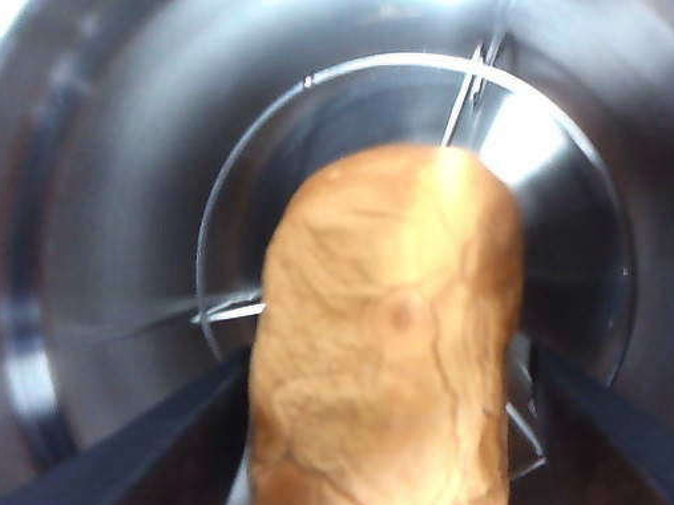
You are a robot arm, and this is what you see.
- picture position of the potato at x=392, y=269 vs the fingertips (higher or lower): higher
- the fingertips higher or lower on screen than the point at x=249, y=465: higher
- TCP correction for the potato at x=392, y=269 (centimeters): left 0.0, up 3.0
